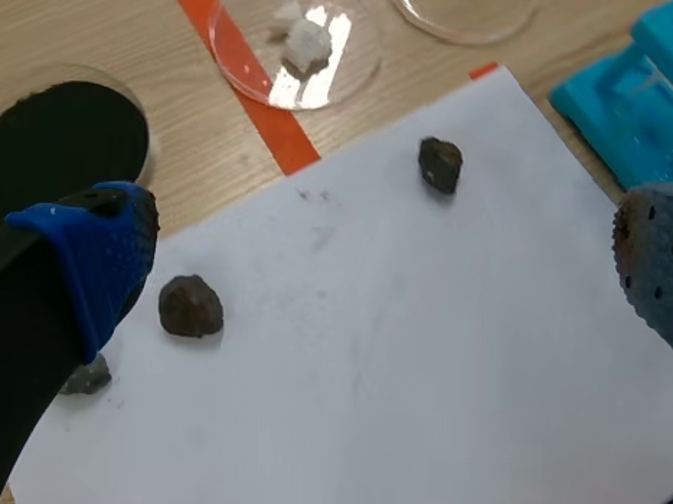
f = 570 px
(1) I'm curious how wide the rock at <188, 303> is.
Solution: Approx. 1.0in
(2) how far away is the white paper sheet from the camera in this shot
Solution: Approx. 9.9in
